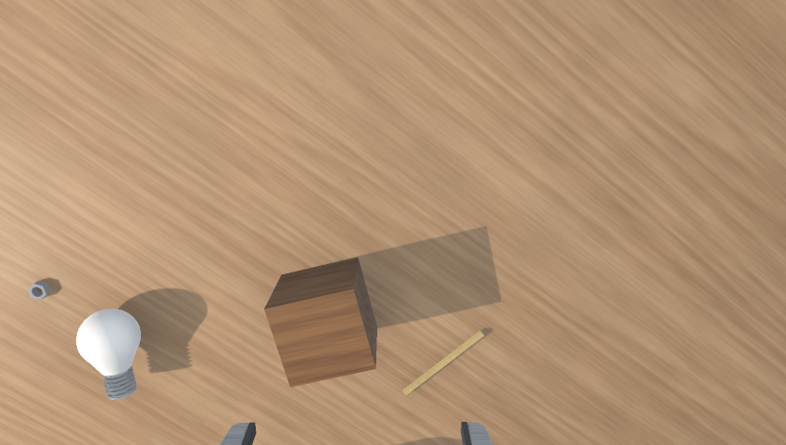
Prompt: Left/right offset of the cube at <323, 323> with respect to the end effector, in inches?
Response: That's 1.0 in left.

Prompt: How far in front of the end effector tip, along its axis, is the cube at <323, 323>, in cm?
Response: 11.8 cm or so.

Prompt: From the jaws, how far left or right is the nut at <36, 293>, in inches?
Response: Close to 8.1 in left.

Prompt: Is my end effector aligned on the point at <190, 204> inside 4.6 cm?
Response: no

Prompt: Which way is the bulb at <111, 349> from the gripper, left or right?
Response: My answer: left.

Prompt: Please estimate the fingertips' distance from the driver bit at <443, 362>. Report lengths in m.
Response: My estimate: 0.187 m.

